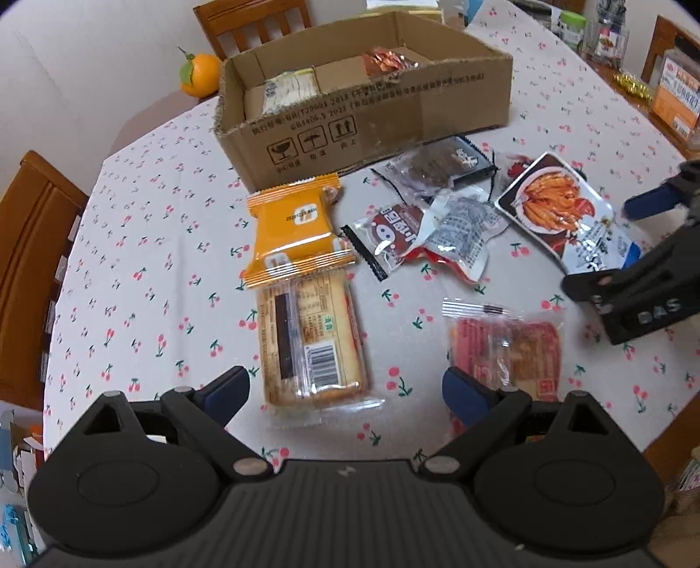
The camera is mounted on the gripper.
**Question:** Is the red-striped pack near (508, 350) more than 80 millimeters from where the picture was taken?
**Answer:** yes

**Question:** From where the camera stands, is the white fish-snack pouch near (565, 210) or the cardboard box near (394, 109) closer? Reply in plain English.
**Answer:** The white fish-snack pouch near (565, 210) and the cardboard box near (394, 109) differ in depth, and the closer of them is the white fish-snack pouch.

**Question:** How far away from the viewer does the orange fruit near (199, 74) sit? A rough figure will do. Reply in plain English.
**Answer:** The camera depth at the orange fruit near (199, 74) is 389 millimeters.

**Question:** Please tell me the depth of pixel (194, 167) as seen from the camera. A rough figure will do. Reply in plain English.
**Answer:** The camera depth at pixel (194, 167) is 322 millimeters.

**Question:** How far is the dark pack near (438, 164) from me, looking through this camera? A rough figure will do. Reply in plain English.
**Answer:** From the viewpoint of this photo, the dark pack near (438, 164) is 225 millimeters away.

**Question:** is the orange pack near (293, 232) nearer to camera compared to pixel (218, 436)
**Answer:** no

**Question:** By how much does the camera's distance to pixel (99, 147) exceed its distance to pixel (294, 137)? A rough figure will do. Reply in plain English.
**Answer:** Along the optical axis, pixel (99, 147) lies beyond pixel (294, 137) by 808 millimeters.

